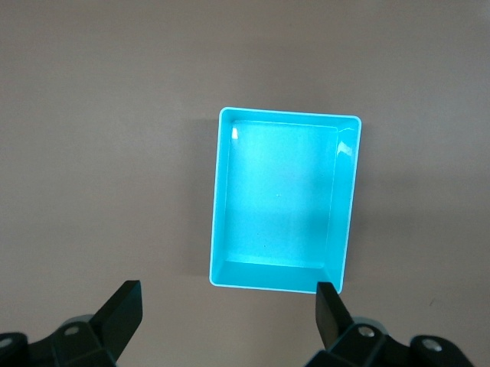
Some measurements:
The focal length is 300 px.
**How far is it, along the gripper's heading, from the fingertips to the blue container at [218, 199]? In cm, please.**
39.2 centimetres

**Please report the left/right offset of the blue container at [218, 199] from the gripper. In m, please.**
0.044 metres to the left

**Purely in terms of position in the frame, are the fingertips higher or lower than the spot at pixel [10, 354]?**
higher

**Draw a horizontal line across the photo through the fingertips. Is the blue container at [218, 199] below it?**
no

